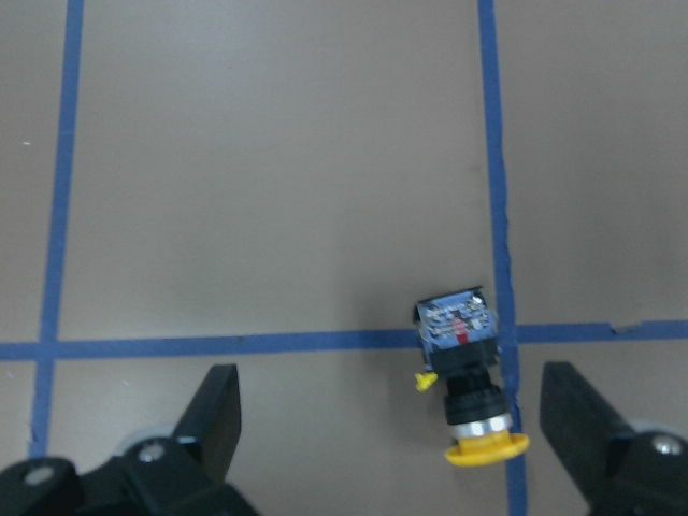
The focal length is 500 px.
**Question:** Depth check: which is nearer the camera, the point at (664, 498) or the point at (62, 80)? Format: JSON
**Answer:** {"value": "point at (664, 498)"}

**Question:** What's the camera's distance to the point at (224, 178)? In cm, please. A rough figure will do. Format: JSON
**Answer:** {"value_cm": 28}

**Question:** What's the camera's distance to the point at (51, 399)? In cm, please. A rough figure will do. Format: JSON
**Answer:** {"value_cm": 26}

**Question:** Camera-to-point at (518, 476) range? In cm, please. A rough figure will do. Format: JSON
**Answer:** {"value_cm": 25}

